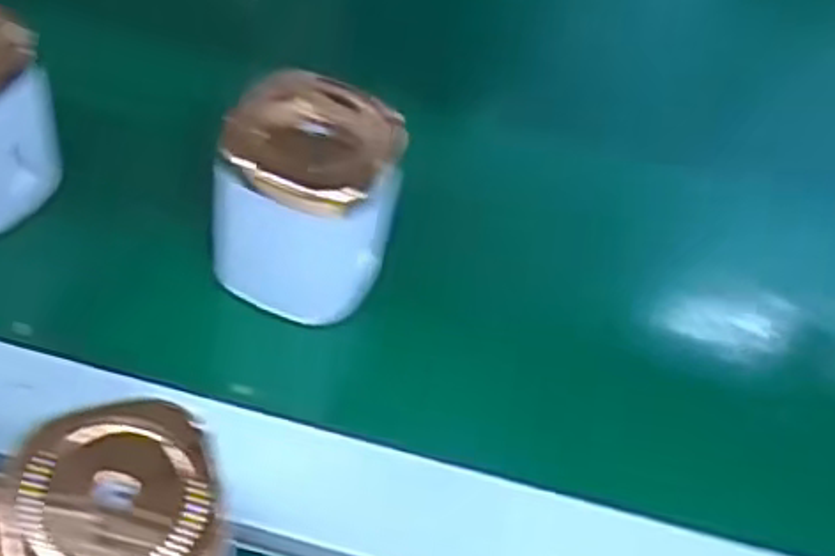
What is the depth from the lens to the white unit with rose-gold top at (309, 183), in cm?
35.5
